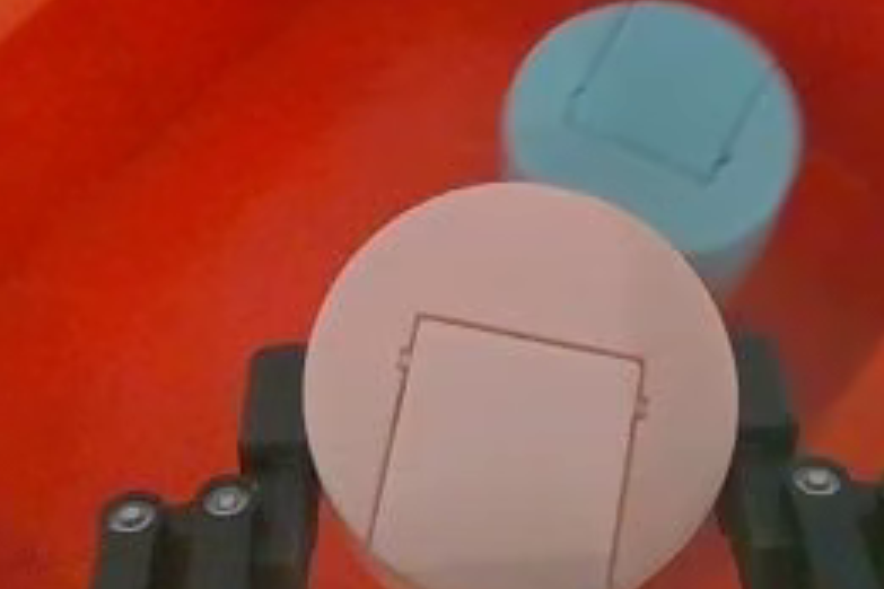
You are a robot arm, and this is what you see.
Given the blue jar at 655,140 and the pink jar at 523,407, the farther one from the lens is the blue jar.
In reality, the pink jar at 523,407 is 0.048 m wide.
